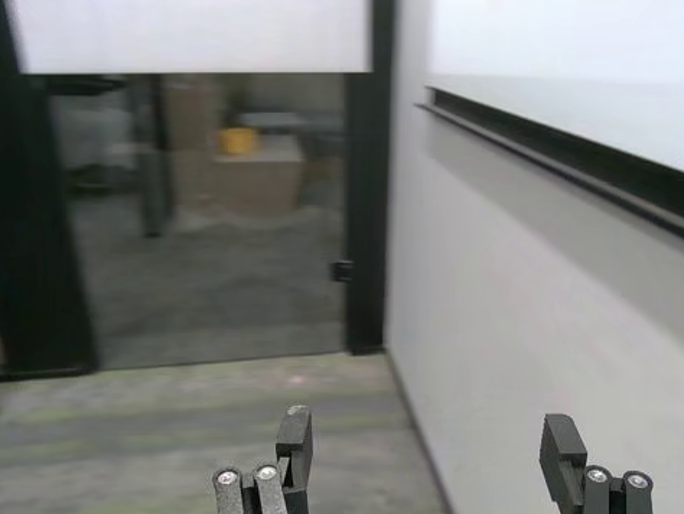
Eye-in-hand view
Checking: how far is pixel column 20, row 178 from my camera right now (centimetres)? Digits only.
176.3
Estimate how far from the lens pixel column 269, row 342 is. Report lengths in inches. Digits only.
84.4
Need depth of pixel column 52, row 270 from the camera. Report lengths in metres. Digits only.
1.904
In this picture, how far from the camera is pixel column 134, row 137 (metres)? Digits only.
1.771
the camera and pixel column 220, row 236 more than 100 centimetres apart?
yes
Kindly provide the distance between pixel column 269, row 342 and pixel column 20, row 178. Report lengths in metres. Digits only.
0.953
